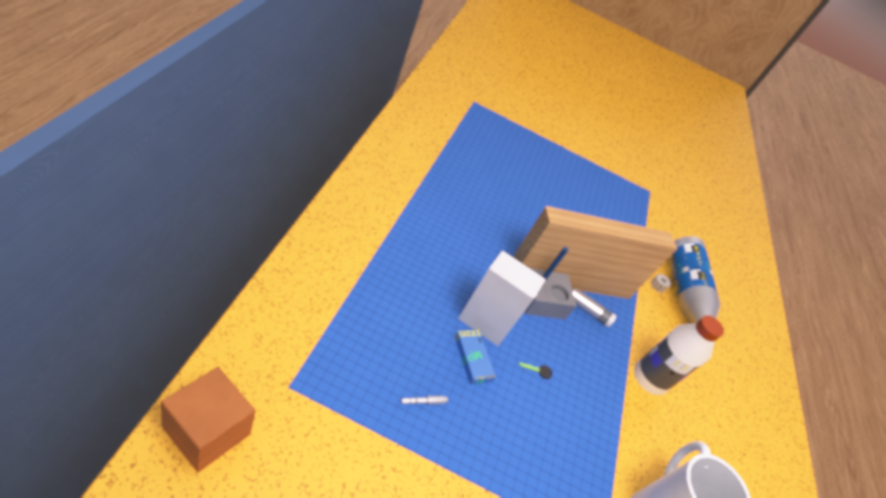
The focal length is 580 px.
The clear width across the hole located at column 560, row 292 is 2.7 cm.
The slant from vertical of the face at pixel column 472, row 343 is 90 degrees.
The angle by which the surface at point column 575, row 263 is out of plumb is 0 degrees.
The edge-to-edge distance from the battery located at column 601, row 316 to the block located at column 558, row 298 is 0.6 cm.
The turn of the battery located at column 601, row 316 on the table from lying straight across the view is 32 degrees.
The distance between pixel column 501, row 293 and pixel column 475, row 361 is 8.8 cm.
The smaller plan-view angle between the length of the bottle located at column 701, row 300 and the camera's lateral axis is 82 degrees.
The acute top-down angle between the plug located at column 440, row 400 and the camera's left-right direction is 11 degrees.
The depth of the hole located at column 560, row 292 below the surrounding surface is 0.9 cm.
